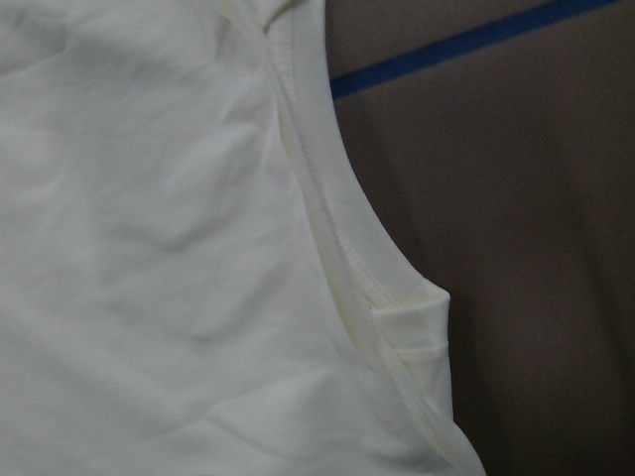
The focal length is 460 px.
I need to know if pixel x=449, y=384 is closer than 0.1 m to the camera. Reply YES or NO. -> NO
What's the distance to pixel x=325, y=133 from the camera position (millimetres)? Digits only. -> 215
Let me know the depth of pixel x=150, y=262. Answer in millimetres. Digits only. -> 236
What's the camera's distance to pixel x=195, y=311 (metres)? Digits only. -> 0.232
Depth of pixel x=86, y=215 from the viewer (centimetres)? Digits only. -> 24.2
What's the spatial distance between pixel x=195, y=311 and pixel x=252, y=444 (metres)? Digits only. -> 0.072
